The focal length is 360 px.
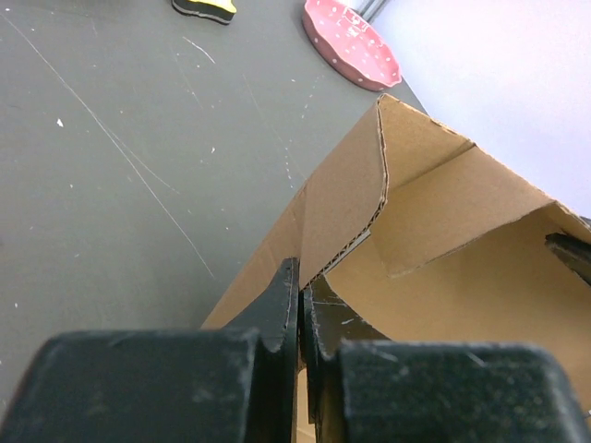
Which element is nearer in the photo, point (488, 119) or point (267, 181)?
point (267, 181)

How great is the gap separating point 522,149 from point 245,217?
52.7 cm

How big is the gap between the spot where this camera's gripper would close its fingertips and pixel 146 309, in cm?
12.4

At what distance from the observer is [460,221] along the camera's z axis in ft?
0.48

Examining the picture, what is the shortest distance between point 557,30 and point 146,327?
2.245ft

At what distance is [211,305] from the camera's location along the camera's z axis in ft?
0.81

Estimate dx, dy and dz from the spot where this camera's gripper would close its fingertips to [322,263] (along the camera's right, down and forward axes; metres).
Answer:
(0.006, -0.007, -0.040)

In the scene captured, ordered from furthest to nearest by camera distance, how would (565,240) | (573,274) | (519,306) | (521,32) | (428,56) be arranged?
1. (428,56)
2. (521,32)
3. (519,306)
4. (573,274)
5. (565,240)

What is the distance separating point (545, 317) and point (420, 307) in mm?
66

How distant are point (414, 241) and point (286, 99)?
1.003 feet

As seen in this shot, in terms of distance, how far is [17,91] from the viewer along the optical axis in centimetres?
24.1

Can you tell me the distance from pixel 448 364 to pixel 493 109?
70.4 cm

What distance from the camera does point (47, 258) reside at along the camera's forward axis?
20.3 centimetres

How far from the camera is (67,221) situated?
0.22 m

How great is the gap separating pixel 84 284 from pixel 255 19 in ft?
1.33

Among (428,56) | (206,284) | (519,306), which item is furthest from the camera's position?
(428,56)

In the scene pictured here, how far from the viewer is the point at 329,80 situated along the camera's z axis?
0.50 metres

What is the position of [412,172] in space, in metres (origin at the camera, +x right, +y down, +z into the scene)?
(0.051, -0.023, 0.164)

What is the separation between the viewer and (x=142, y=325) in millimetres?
215

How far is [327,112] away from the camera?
457 mm

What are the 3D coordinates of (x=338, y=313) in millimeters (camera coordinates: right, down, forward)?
(10, 23, 90)

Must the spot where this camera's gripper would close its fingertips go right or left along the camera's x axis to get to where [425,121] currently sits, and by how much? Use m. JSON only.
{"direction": "right", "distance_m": 0.049}

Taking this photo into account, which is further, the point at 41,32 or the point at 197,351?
the point at 41,32

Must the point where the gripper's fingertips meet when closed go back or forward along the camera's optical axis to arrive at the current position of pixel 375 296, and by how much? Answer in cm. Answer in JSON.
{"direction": "forward", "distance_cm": 7.8}

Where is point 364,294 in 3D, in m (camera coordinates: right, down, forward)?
(0.040, 0.046, 0.226)

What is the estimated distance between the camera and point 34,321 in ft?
0.61

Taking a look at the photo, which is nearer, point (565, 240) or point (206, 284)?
point (565, 240)
